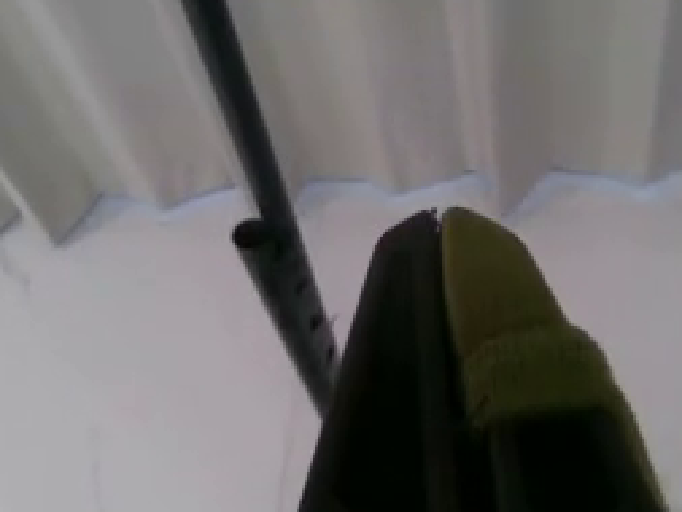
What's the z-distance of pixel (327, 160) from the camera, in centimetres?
That's 144.9 cm.
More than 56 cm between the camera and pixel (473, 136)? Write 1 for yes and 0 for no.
1
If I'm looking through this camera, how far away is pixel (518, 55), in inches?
46.9 in.
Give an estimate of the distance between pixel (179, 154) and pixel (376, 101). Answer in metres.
It comes to 0.374 m.
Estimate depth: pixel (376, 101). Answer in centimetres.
Looks like 128.9 cm.
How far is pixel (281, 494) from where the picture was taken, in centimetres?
It's 121.6 cm away.
